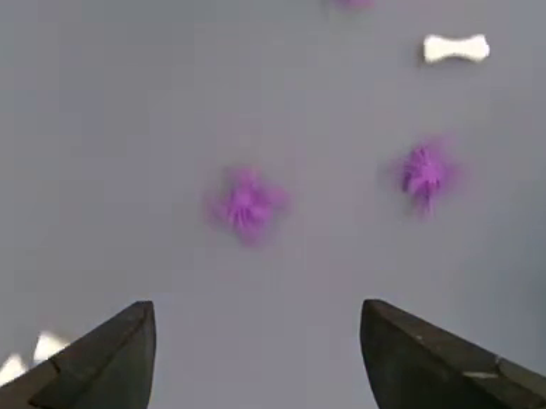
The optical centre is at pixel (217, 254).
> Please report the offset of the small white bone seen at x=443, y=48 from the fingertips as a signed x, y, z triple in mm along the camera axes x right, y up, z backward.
(80, 100, -71)
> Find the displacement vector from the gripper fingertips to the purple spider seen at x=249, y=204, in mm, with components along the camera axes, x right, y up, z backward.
(3, 38, -71)
